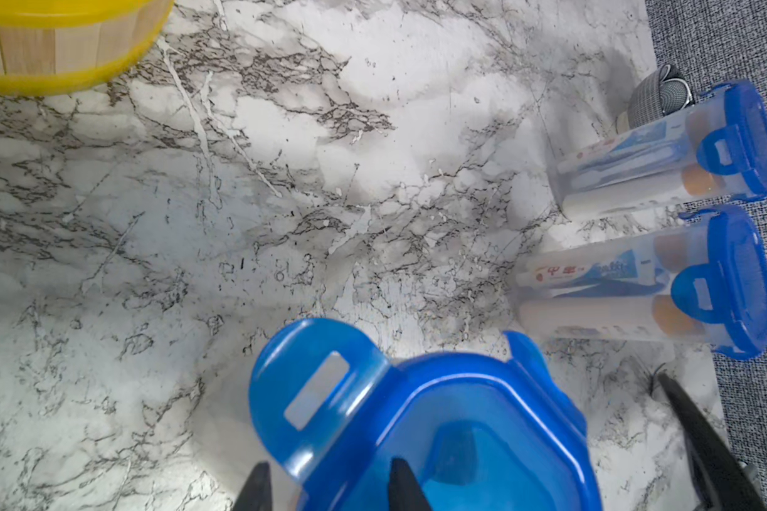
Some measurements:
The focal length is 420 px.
Q: What's the left-right and up-down distance between where the gripper is pointing and the blue clip lid seen at (494, 484) (centimetres)?
A: 4.1 cm to the right and 0.5 cm down
